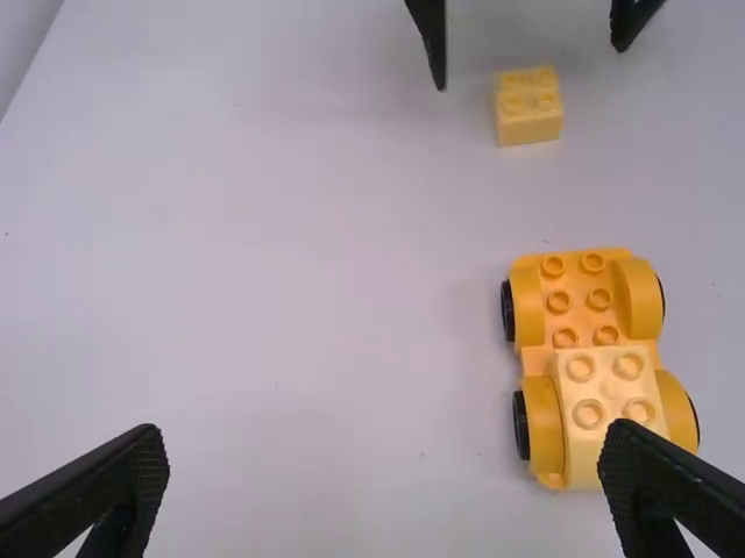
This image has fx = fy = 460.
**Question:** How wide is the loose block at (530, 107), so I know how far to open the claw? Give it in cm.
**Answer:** 3 cm

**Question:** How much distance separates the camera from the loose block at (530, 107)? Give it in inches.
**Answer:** 9 in

